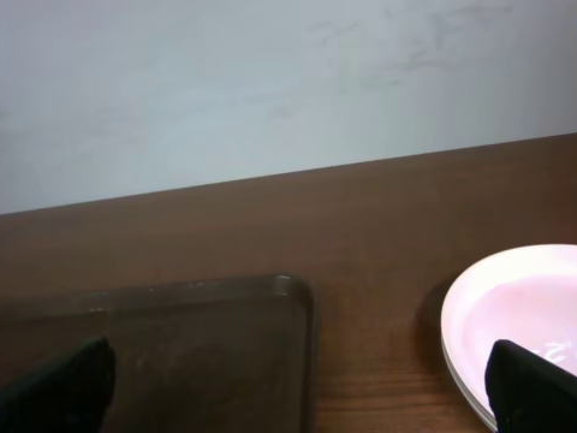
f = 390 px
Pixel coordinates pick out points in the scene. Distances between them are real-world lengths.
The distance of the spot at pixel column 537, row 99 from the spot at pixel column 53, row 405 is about six hundred forty-six millimetres.
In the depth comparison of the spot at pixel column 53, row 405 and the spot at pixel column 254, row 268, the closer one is the spot at pixel column 53, row 405.
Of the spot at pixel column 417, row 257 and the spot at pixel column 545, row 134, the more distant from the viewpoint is the spot at pixel column 545, row 134.
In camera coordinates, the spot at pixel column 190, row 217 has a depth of five hundred sixty-three millimetres.
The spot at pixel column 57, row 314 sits four hundred nineteen millimetres from the camera.
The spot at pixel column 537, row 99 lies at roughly five hundred forty-one millimetres from the camera.
